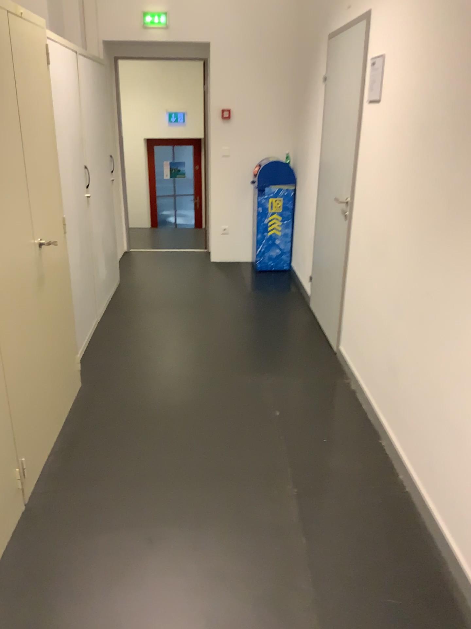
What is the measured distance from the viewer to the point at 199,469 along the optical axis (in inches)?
93.1

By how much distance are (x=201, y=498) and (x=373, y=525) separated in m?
0.69

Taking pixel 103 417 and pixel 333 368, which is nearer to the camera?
pixel 103 417

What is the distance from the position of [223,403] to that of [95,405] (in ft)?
2.28

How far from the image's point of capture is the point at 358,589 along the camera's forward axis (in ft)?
5.84

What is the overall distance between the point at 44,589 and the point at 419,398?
5.13 ft

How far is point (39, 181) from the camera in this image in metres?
2.28

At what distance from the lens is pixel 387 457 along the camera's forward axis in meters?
2.46

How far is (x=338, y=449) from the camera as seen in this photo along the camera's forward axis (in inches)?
99.1

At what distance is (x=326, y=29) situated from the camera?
4.03 meters

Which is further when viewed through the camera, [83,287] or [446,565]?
[83,287]

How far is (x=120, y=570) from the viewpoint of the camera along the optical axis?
6.02ft

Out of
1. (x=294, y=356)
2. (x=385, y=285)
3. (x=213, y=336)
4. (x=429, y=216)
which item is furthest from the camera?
(x=213, y=336)

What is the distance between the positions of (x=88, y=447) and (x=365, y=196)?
77.4 inches

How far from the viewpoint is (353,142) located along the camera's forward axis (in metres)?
3.11

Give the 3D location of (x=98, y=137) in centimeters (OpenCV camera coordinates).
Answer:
(-107, -133, 412)

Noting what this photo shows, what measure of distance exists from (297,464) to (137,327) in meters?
1.90

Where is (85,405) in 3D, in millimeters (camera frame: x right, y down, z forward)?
(-808, 531, 2857)

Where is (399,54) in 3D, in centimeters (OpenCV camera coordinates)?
(75, -115, 238)

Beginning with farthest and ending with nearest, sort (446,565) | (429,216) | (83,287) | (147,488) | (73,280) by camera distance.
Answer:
(83,287), (73,280), (147,488), (429,216), (446,565)

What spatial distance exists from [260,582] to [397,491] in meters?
0.77

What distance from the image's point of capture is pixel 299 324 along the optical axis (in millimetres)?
4004
